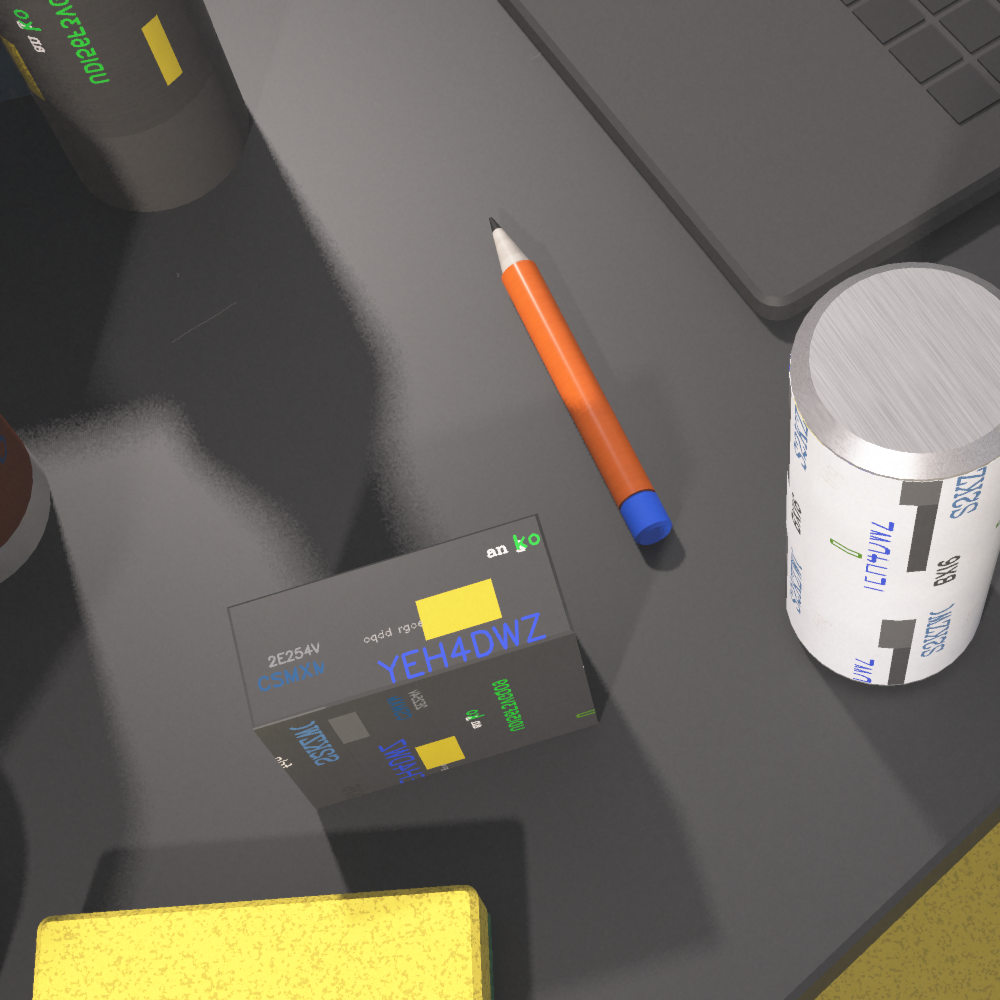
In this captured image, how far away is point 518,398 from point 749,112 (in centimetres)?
11.6

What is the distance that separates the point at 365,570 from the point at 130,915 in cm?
10.9

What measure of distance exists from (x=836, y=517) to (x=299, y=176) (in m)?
0.26

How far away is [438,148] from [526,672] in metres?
0.21

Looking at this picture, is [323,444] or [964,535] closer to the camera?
[964,535]

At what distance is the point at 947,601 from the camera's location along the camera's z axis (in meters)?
0.45

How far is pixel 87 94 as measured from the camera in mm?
544

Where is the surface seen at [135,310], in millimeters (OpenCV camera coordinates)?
(-115, -60, 583)

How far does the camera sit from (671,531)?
1.724 ft

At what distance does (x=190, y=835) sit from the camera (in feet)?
1.66

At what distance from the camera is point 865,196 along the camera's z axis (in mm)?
551

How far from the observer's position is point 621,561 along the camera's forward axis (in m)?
0.52

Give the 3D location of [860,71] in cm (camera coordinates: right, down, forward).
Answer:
(11.2, -13.3, 57.1)

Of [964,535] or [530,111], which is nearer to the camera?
[964,535]

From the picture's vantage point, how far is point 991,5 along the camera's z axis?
574 mm

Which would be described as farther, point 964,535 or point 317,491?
point 317,491

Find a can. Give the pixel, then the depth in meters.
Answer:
[894, 470], 0.381 meters

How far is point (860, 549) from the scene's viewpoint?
419mm
